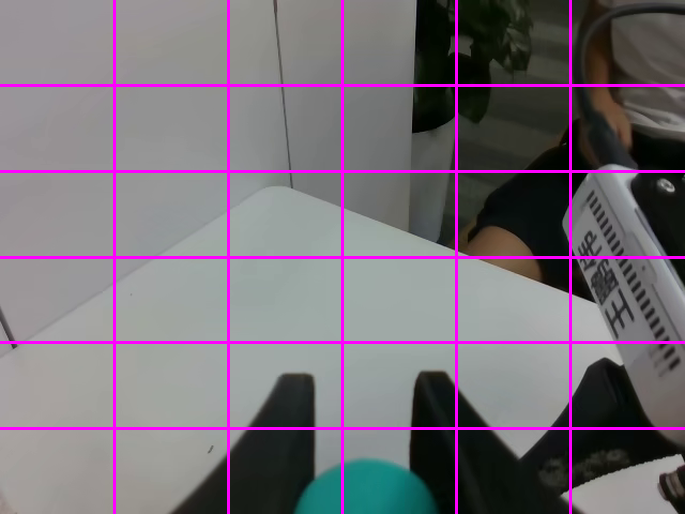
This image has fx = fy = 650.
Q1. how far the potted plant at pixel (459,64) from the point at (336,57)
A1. About 786 mm

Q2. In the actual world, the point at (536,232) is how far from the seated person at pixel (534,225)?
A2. About 11 mm

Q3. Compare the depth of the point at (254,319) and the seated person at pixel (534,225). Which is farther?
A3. The seated person at pixel (534,225)

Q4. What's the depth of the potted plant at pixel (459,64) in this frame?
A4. About 1523 mm

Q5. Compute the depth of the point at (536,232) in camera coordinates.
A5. About 882 mm

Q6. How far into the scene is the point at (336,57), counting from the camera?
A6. About 814 mm

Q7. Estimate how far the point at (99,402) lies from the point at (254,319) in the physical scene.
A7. About 147 mm

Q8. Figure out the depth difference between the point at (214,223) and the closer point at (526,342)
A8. About 152 mm

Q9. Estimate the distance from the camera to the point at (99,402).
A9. About 519 mm

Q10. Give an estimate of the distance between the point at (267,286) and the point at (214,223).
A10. About 131 mm

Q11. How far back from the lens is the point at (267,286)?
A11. About 633 mm

